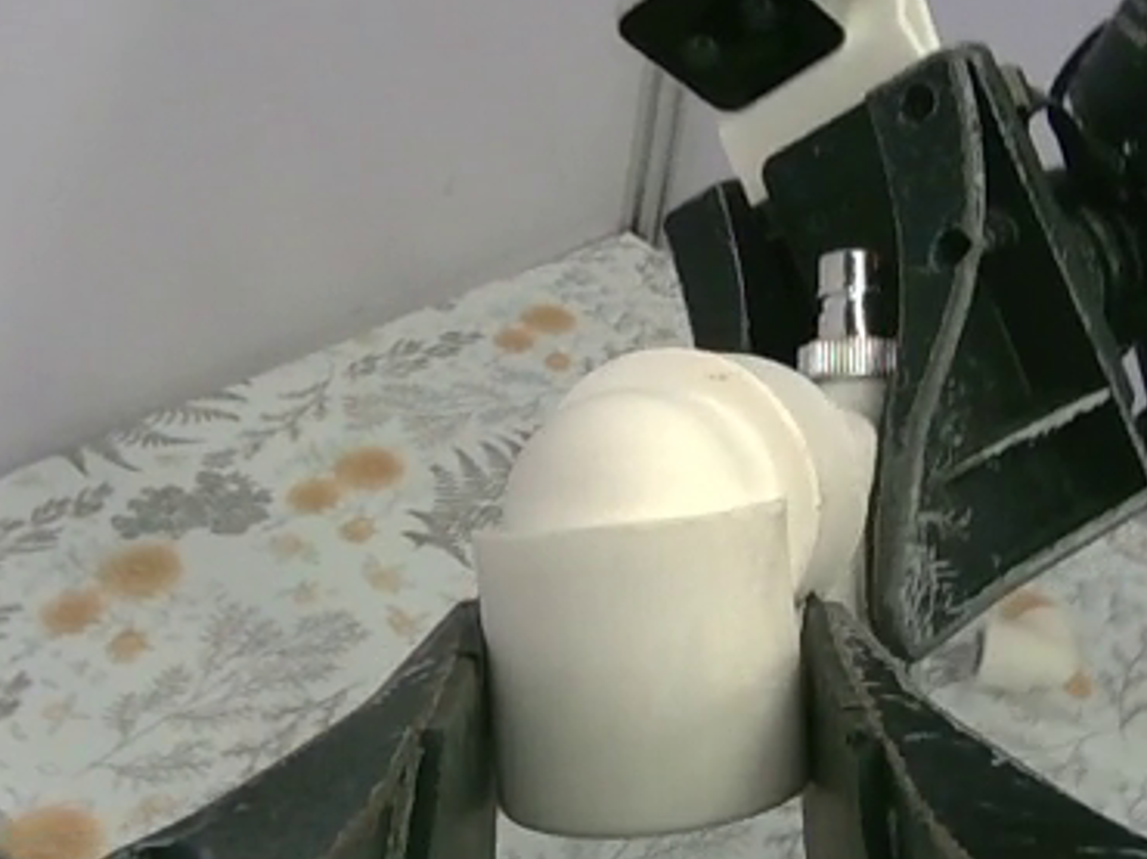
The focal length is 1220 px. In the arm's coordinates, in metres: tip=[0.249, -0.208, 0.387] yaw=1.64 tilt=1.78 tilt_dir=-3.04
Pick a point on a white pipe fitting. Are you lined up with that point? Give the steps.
White pipe fitting: at (689, 500)
Where the gripper would land, going straight down: (659, 635)
Offset right in the picture ~ -0.001 m
Offset up in the picture ~ -0.008 m (measured parallel to the ground, though from here the point appears above the landing spot)
Picture right, in the arm's axes = (cos(yaw), sin(yaw)) = (cos(1.64), sin(1.64)) = (-0.069, 0.998)
Picture up, in the arm's axes = (-sin(yaw), cos(yaw)) = (-0.998, -0.069)
Move = offset right * picture right + offset up * picture up = -0.001 * (-0.069, 0.998) + (-0.008) * (-0.998, -0.069) = (0.008, 0.000) m
Target = tip + move = (0.249, -0.208) + (0.008, 0.000) = (0.257, -0.208) m
Length of the move = sqrt(0.008**2 + 0.000**2) = 0.008 m
Lined up (within 0.02 m)? 0.008 < 0.02, so yes
